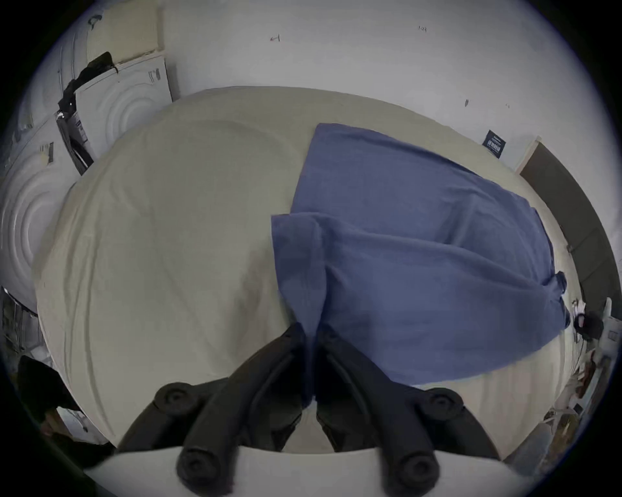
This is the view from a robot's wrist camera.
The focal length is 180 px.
pixel (x=318, y=180) distance from lens	208mm
pixel (x=437, y=139)–pixel (x=318, y=180) distance	472mm
camera distance pixel (x=443, y=127) minus pixel (x=173, y=192)	384mm
distance pixel (x=173, y=192) to pixel (x=354, y=201)	225mm
pixel (x=402, y=170) ↔ pixel (x=275, y=158) distance	181mm
camera depth of pixel (x=402, y=170)	232mm
pixel (x=437, y=139) z-depth	392mm
